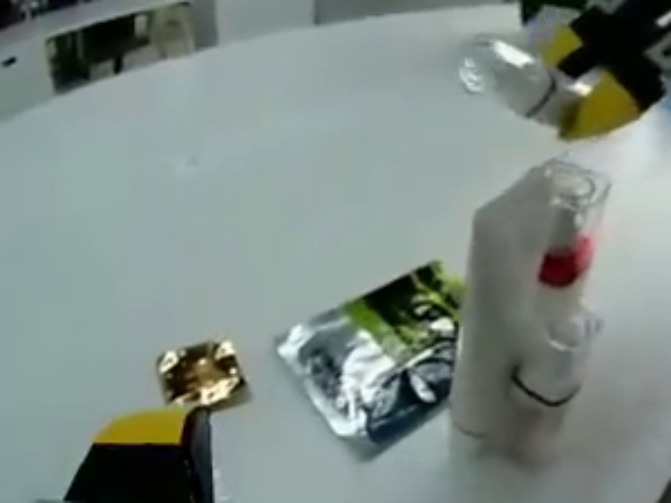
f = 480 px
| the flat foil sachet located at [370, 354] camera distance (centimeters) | 33.5 |
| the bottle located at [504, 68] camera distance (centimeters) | 20.0 |
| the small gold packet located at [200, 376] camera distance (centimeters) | 33.3 |
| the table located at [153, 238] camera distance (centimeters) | 46.8 |
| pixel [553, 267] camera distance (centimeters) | 20.8 |
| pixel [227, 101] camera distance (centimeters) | 75.9 |
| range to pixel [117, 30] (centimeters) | 253.1 |
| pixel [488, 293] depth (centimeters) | 17.3 |
